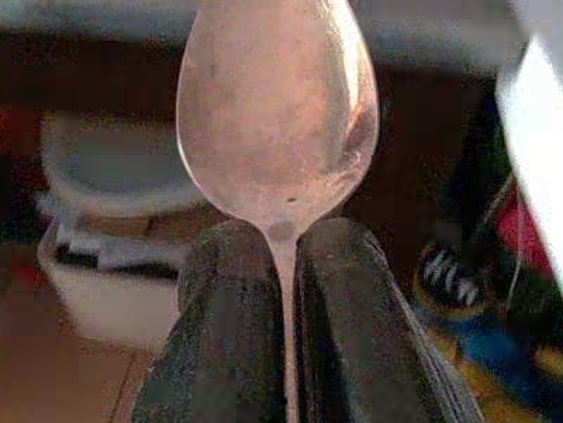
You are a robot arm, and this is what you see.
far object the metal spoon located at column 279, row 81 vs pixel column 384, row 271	The metal spoon located at column 279, row 81.
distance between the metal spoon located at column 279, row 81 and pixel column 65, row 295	80.0 centimeters.
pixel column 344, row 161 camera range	12.0 centimeters.
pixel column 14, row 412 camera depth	84.4 centimeters.
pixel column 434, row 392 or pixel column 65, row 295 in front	Pixel column 434, row 392.
